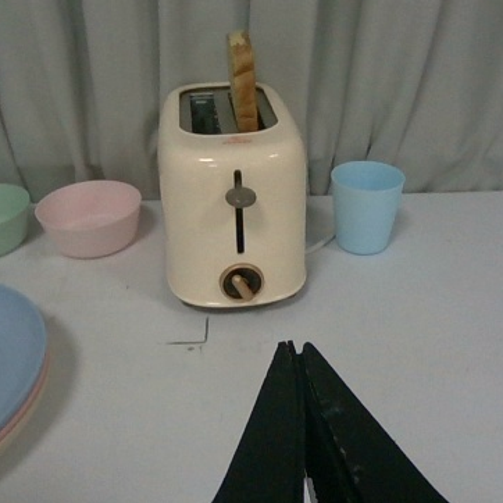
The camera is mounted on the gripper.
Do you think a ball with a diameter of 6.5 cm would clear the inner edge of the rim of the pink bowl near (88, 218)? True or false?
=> true
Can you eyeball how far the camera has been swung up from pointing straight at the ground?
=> approximately 57 degrees
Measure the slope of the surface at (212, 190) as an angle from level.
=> approximately 81 degrees
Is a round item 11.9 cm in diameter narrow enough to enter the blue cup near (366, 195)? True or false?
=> false
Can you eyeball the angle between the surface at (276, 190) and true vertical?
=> approximately 8 degrees
